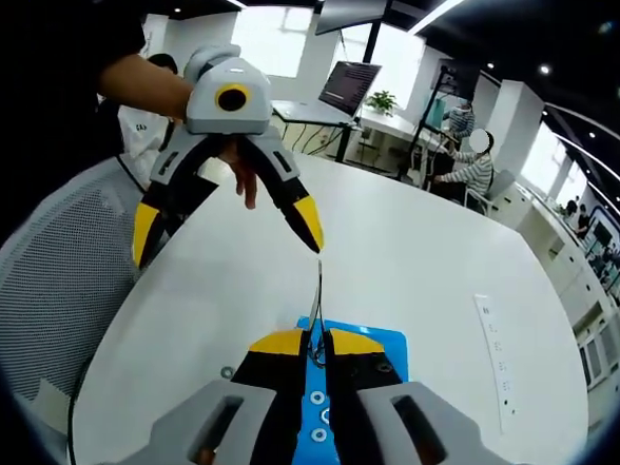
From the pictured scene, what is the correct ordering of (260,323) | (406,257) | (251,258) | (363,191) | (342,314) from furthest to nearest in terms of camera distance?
(363,191) > (406,257) > (251,258) > (342,314) > (260,323)

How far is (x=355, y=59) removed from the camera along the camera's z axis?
300.4cm

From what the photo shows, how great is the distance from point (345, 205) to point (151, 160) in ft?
2.53

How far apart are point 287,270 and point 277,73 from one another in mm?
4389

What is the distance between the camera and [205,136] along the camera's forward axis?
17.2cm

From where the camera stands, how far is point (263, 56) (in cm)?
321.0

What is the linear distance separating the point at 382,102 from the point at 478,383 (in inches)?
122.28

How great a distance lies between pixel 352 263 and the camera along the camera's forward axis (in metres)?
0.36

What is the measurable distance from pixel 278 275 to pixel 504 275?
0.58 metres

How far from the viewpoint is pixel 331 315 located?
279mm

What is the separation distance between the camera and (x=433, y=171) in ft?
6.49

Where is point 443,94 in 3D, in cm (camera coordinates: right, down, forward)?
(107.4, -112.9, 131.3)

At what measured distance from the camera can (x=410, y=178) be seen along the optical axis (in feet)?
7.04

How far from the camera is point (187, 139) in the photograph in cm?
16.6

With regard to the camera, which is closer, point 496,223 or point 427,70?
point 496,223

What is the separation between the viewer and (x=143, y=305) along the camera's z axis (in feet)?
0.72

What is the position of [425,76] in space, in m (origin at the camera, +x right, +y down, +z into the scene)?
(2.027, -2.790, 2.847)

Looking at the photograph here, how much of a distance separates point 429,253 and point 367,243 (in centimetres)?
15.0

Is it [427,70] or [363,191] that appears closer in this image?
[363,191]

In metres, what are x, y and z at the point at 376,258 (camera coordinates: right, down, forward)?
(0.119, 0.047, 0.382)

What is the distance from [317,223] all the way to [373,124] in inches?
79.41

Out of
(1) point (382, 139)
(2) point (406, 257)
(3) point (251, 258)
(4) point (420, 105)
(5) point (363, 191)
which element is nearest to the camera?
(3) point (251, 258)
